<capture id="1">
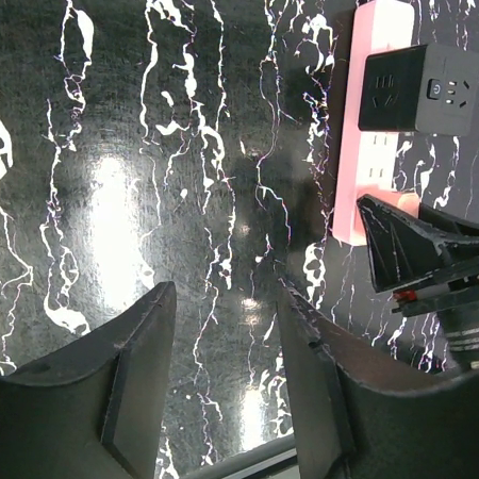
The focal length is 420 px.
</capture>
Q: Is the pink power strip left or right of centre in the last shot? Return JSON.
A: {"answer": "right"}
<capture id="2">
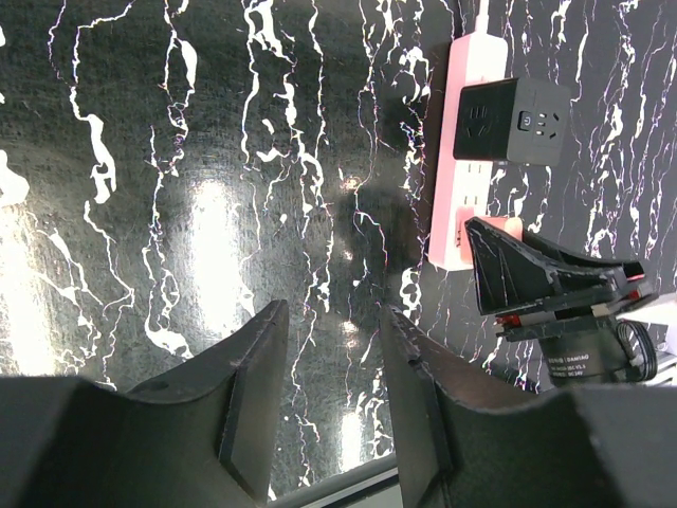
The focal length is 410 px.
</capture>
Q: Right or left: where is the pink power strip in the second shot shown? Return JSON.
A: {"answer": "right"}
